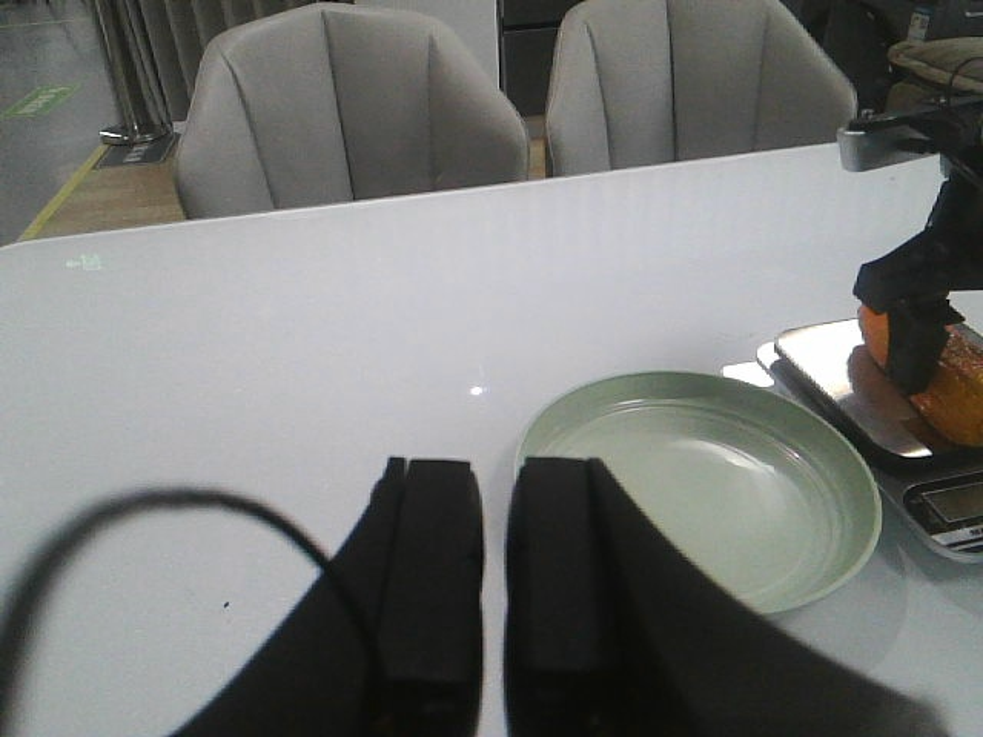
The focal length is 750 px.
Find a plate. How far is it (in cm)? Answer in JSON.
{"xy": [742, 476], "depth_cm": 45.3}
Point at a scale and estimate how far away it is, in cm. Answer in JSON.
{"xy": [930, 476], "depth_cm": 41.8}
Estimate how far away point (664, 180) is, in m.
0.907
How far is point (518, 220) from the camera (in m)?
0.829
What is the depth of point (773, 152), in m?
0.964
